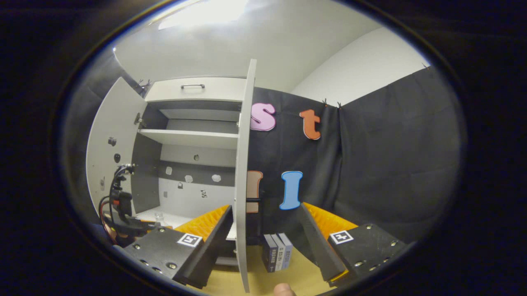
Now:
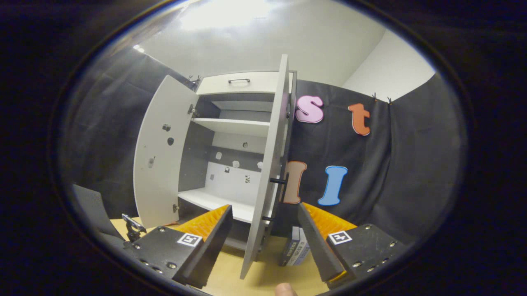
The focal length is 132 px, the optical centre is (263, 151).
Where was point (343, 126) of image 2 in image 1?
[295, 132]
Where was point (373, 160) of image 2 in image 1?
[326, 162]
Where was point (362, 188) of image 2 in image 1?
[320, 189]
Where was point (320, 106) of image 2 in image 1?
[272, 113]
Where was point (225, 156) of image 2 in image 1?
[176, 171]
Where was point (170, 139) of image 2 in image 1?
[117, 156]
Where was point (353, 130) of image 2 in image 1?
[304, 135]
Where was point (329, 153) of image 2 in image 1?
[283, 160]
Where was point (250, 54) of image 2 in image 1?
[204, 58]
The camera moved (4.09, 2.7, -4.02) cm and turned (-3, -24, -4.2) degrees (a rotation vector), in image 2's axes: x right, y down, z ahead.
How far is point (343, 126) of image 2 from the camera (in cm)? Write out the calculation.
Match in image 1: (295, 132)
Lens distortion: too large to triangulate
Depth by eye: about 75.2 cm
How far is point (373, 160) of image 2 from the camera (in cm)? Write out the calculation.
Match in image 1: (326, 162)
Lens distortion: too large to triangulate
Depth by eye: about 69.4 cm
